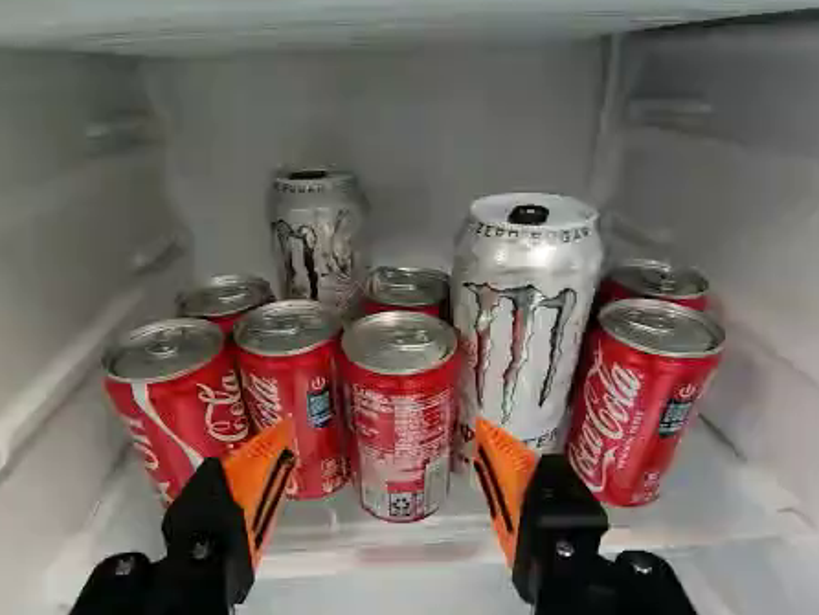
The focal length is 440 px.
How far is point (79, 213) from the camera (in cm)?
25.0
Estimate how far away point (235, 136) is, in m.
0.367
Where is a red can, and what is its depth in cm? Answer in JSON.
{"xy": [401, 419], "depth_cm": 19.2}
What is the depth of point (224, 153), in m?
0.372
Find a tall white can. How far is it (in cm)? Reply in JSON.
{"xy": [526, 324], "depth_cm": 20.6}
